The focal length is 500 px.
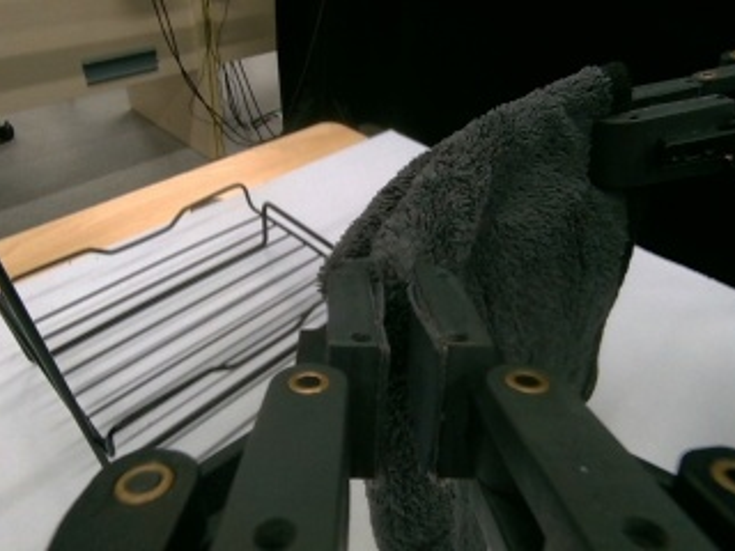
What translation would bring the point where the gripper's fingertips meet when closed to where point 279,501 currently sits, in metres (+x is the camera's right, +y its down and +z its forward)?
(-0.011, 0.012, -0.070)

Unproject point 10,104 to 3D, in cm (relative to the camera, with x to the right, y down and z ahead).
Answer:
(-89.0, -42.7, 118.3)

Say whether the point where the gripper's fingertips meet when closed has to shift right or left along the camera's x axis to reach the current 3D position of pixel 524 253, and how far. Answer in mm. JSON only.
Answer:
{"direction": "right", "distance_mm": 47}

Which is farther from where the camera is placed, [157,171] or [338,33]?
[157,171]

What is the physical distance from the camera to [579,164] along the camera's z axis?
17.0 cm

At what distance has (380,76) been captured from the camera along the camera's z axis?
136.0 cm

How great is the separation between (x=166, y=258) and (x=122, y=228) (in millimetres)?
88

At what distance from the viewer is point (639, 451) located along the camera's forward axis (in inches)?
12.46

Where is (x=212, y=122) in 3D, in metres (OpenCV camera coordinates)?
(-0.519, -0.510, 1.635)

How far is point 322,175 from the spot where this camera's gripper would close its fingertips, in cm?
44.0

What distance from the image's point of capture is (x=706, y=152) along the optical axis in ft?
0.536

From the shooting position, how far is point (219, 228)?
44.6 cm

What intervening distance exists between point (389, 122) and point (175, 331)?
1185mm

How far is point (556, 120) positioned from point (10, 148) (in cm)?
201.9

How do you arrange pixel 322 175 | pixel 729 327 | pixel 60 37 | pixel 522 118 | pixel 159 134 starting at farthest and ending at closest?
pixel 159 134 > pixel 60 37 > pixel 322 175 > pixel 729 327 > pixel 522 118

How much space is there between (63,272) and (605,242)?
383mm

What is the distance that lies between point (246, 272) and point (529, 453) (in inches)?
14.75

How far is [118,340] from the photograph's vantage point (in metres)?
0.337

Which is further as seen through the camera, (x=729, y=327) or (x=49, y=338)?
(x=729, y=327)

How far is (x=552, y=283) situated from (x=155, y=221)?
1.340 feet

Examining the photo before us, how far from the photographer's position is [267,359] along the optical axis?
0.340m

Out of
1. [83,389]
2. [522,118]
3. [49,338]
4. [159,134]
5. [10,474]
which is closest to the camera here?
[522,118]

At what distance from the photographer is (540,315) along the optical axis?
0.169 metres

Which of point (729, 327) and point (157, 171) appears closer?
point (729, 327)

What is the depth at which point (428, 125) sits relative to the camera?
4.375ft

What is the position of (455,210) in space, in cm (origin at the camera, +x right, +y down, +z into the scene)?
(2.0, -1.5, 11.4)

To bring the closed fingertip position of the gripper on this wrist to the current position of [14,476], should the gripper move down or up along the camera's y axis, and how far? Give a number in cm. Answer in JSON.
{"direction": "down", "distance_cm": 10.3}
